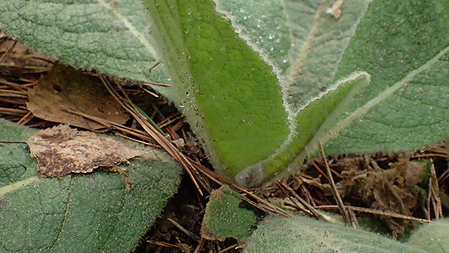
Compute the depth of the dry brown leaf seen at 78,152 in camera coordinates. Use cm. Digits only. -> 31.3
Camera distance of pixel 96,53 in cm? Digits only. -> 34.4
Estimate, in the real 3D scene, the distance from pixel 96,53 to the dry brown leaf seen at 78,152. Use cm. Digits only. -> 5.7
